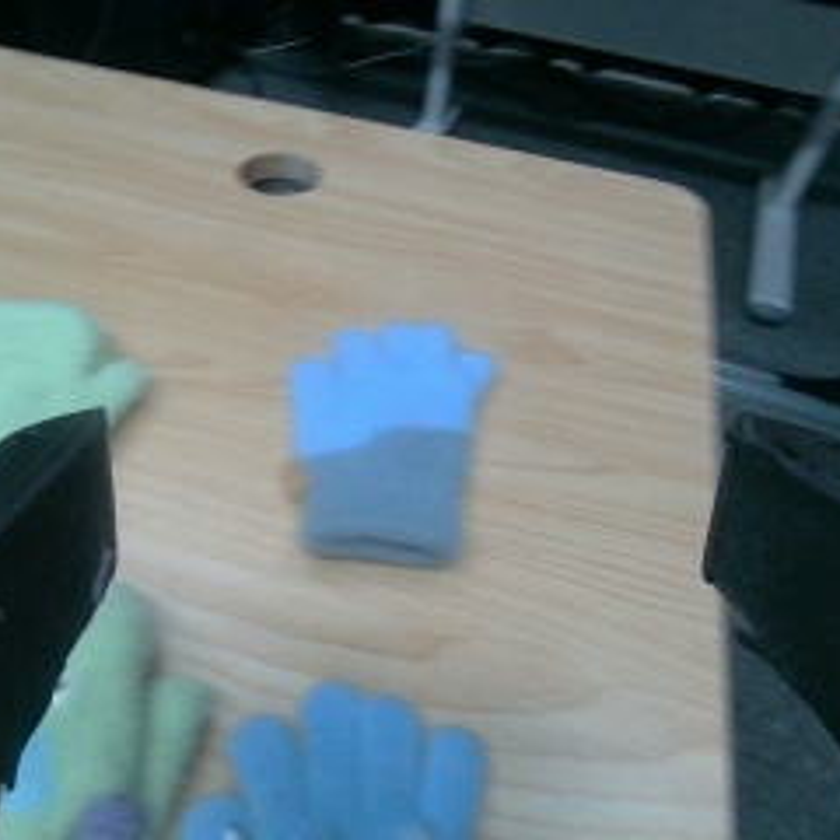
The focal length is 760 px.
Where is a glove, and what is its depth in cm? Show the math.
Pixel: (376, 778)
Opposite edges: (232, 761), (484, 761)
Size in pixels = 484 - 232 = 252 px
Actual size ≈ 7.6 cm
Distance = focal length · actual size / size in pixels = 760 · 7.6 / 252 = 22.9 cm
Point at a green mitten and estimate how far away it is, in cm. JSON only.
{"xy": [29, 369], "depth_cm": 30.9}
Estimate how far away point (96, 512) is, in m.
0.087
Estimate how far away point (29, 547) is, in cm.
7.2
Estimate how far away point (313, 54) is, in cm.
196.6
